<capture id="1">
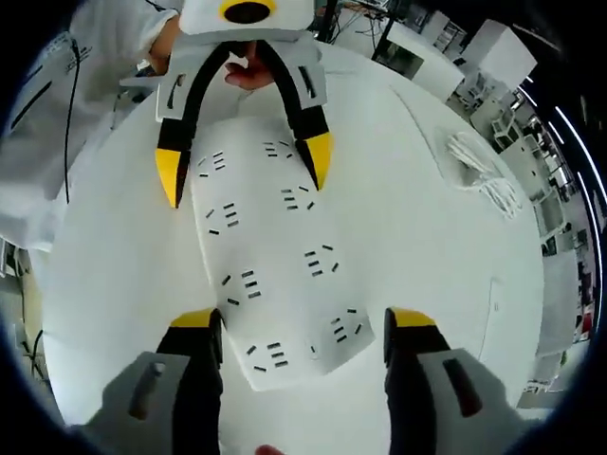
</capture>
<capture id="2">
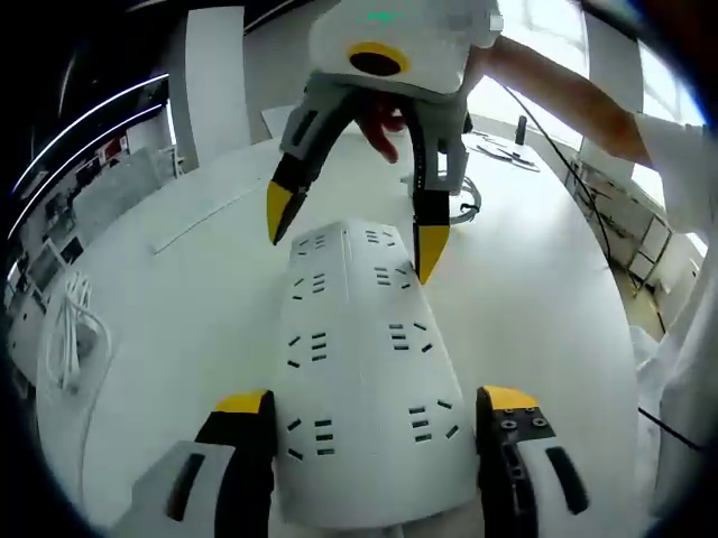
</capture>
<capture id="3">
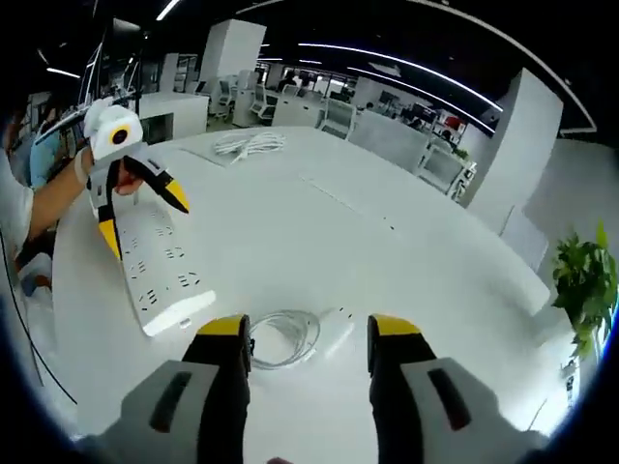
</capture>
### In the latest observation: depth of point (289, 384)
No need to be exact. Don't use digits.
one hundred fifty-five millimetres

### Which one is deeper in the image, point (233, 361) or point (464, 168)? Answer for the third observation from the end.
point (464, 168)

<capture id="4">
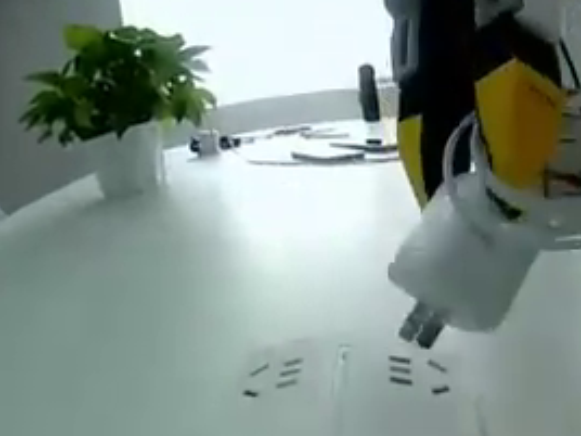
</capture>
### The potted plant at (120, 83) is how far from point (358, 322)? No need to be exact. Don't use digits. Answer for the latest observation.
seven hundred eight millimetres

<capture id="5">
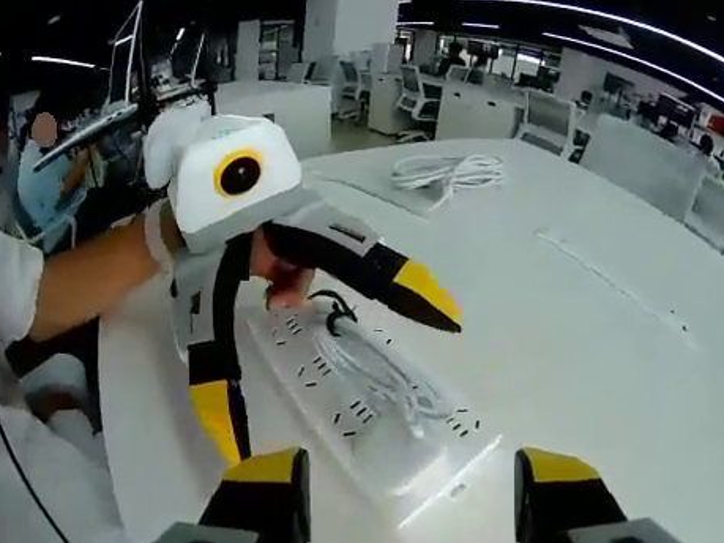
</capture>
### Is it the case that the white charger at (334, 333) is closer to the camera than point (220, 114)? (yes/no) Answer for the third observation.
yes

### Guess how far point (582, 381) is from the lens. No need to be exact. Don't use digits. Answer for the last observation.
two hundred thirty-seven millimetres

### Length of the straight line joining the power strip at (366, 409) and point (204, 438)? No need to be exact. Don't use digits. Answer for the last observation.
one hundred twenty-six millimetres

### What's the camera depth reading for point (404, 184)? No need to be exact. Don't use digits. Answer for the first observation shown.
two hundred three millimetres

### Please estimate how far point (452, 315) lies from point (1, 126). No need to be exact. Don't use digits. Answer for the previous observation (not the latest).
two thousand nine hundred eleven millimetres

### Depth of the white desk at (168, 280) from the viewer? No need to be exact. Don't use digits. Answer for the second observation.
one hundred ninety-eight millimetres

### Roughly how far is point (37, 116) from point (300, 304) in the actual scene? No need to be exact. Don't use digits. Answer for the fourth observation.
seven hundred ninety-eight millimetres

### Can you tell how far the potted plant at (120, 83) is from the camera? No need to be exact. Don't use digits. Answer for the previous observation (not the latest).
seven hundred eighty-one millimetres

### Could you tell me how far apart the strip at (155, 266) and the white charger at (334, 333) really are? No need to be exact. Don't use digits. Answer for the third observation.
two hundred eighteen millimetres

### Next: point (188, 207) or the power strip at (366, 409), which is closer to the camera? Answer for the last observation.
point (188, 207)

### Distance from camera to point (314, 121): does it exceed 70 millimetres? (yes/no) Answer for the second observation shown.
yes

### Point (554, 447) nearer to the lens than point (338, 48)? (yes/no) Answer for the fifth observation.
yes

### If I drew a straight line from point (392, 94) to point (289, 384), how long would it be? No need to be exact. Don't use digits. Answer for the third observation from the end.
five thousand nine hundred seventy-one millimetres

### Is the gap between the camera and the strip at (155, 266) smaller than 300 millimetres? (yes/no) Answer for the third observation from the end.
yes

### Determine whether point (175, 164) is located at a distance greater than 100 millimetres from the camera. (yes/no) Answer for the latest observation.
yes

